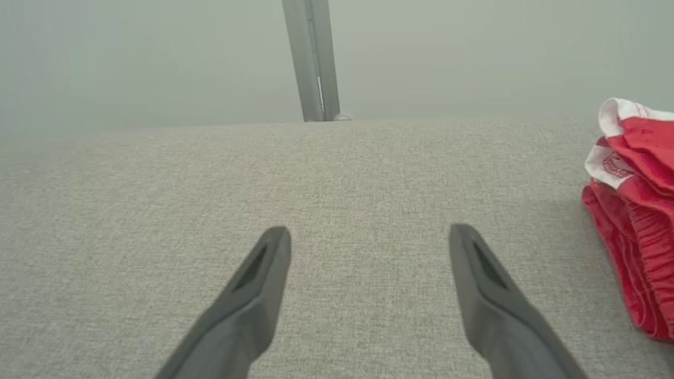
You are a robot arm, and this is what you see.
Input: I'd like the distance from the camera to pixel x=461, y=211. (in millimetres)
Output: It's 262 mm away.
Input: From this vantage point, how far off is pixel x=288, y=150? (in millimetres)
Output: 361 mm, roughly.
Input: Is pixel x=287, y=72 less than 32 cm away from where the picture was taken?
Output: No.
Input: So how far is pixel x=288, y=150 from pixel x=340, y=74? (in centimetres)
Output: ~34.0 cm
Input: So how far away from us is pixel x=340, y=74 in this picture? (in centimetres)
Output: It's roughly 66.0 cm from the lens.
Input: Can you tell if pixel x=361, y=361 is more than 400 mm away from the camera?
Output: No.
